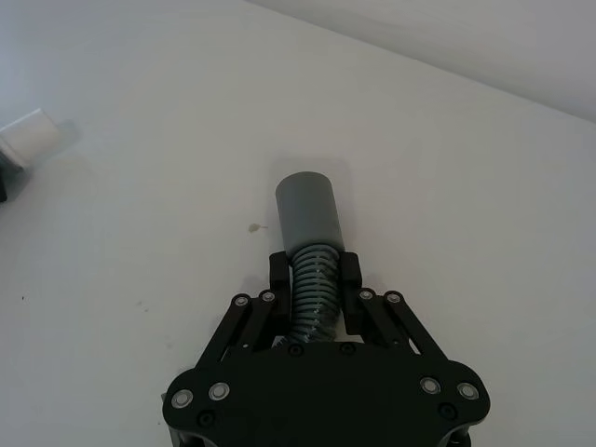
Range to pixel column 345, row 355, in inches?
4.6 inches or so.

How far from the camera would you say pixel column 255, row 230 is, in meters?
That's 0.190 meters.

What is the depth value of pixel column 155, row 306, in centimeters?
I'd estimate 16.9 centimeters.

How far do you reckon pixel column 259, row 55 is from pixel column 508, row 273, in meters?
I get 0.214 meters.

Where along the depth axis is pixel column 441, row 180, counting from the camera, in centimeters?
20.8 centimeters from the camera.

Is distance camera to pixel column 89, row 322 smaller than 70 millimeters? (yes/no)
no

